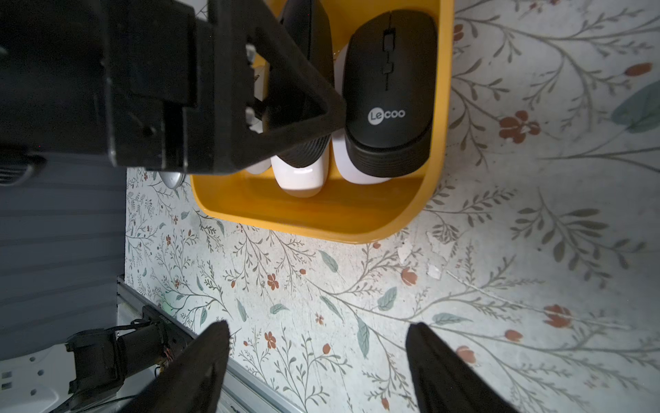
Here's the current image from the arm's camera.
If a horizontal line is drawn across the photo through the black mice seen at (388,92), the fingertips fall below it.
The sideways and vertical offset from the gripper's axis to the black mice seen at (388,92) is 4 centimeters right and 8 centimeters up.
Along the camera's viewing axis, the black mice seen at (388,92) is 14 centimeters out.
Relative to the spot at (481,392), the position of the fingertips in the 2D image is higher.
